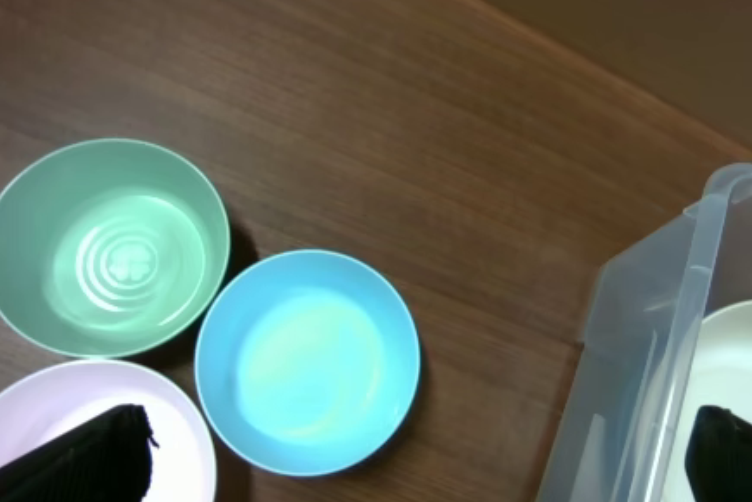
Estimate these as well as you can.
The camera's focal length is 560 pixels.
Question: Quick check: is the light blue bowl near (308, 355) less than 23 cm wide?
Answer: Yes

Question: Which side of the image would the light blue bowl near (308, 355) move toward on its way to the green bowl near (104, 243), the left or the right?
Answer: Left

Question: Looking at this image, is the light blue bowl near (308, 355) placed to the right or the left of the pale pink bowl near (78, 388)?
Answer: Right

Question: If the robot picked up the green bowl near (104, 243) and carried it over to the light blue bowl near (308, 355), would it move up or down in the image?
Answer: Down

